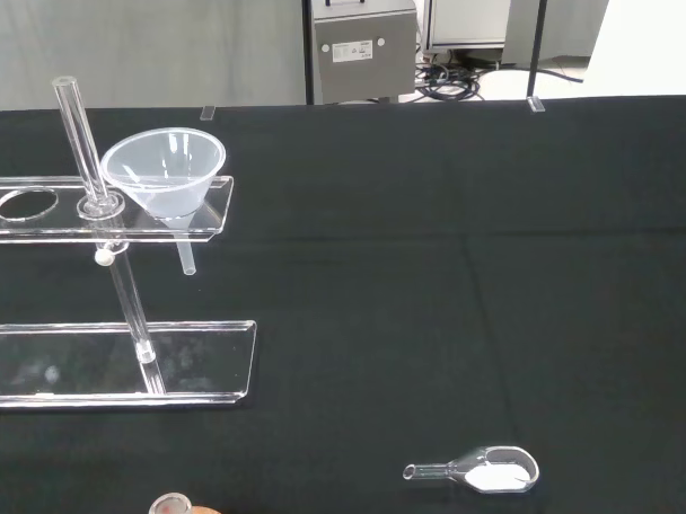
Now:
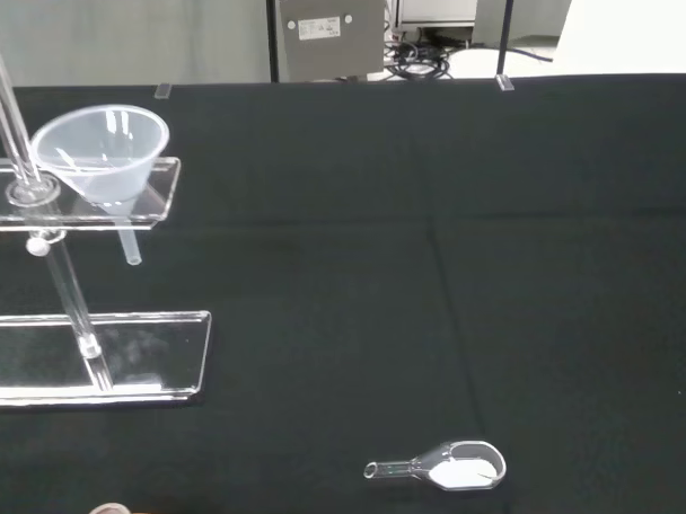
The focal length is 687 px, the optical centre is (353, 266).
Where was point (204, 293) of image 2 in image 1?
[252, 304]
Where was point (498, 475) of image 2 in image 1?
[531, 479]
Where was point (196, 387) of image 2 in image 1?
[244, 391]
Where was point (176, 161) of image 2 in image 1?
[230, 179]
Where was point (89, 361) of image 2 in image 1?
[144, 365]
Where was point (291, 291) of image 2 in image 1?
[331, 302]
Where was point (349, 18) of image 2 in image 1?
[381, 41]
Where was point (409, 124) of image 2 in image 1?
[442, 144]
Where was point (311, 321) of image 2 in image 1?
[351, 331]
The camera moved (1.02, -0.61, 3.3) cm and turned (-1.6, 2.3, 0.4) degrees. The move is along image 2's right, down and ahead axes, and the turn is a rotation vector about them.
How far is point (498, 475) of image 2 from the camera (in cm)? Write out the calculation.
Match in image 1: (531, 479)
Lens distortion: small
Without the rotation = (531, 479) rotated by (1.6, -2.3, -0.4) degrees = (502, 455)
Parallax in y = 455 - 475 = -20 px
Pixels from centre = 455 - 266 = 189 px
Depth = (focal length * move down - pixels from centre * move ahead) / parallax = (687 * (-0.61) - 189 * 3.3) / (-20) = (-419.07 - 623.7) / (-20) = -1042.77 / (-20) = 52.1 cm
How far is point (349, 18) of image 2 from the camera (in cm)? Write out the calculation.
Match in image 1: (381, 41)
Lens distortion: small
Without the rotation = (381, 41) rotated by (1.6, -2.3, -0.4) degrees = (352, 20)
Parallax in x = 352 - 349 = 3 px, too small to triangulate
Depth by eye ≈ 231.2 cm
